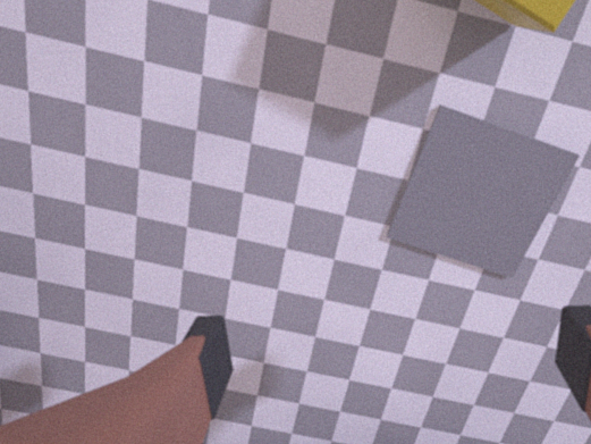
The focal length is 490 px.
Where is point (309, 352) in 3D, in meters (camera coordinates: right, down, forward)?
(0.006, 0.055, 0.205)

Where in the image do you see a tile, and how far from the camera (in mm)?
[479,192], 164 mm

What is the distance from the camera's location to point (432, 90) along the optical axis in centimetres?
15.5

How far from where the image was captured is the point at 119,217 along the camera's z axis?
191mm

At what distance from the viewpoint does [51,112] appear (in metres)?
0.178

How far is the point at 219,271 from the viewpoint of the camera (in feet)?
0.640

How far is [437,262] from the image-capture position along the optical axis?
180mm

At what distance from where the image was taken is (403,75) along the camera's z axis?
154 millimetres

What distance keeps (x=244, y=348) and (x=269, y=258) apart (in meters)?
0.045

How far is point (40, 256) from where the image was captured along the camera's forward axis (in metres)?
0.203

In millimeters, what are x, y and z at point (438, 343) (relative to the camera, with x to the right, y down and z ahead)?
(59, 50, 195)

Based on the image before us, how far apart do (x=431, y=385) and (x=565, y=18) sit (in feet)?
0.491

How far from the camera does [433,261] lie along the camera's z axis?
0.590ft
